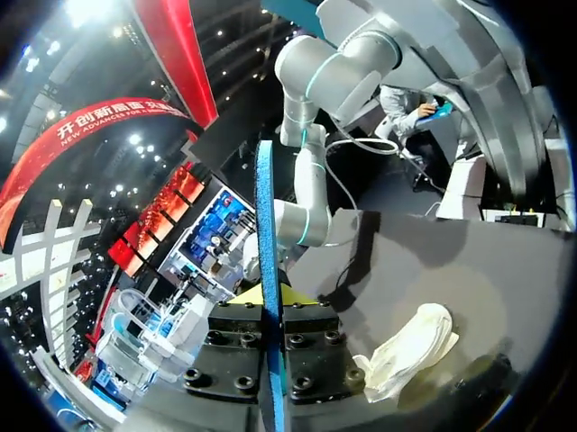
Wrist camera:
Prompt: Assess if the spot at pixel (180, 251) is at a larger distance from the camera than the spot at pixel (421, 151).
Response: yep

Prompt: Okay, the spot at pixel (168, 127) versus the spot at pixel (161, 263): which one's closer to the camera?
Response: the spot at pixel (168, 127)

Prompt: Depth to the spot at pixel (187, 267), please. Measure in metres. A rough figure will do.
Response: 5.1 metres

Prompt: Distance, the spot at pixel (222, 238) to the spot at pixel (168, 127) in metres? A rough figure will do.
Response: 3.6 metres

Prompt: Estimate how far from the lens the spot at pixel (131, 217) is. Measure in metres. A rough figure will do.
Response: 4.8 metres

